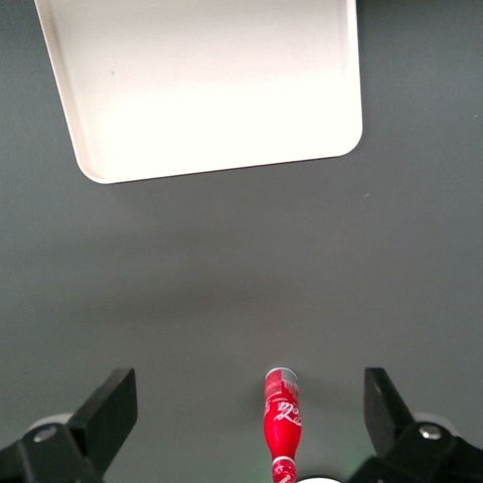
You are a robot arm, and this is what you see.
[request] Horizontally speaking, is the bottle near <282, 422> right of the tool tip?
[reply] Yes
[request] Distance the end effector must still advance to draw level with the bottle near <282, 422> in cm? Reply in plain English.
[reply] 33.2 centimeters or so.
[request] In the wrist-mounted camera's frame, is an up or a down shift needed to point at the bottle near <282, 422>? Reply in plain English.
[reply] It's down.
